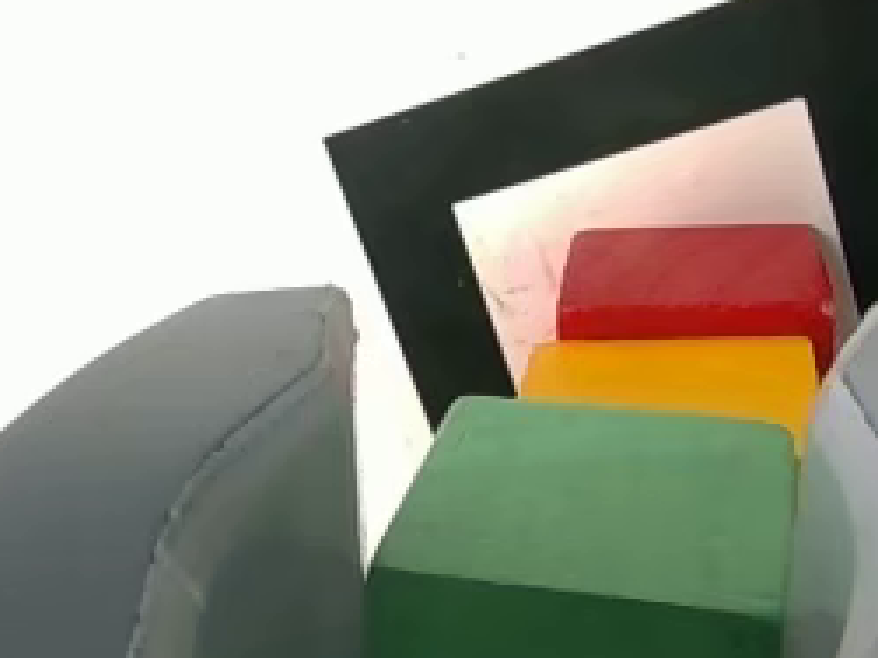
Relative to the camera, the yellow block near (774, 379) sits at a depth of 18.4 cm.
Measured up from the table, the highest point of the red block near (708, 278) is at 4.0 cm.
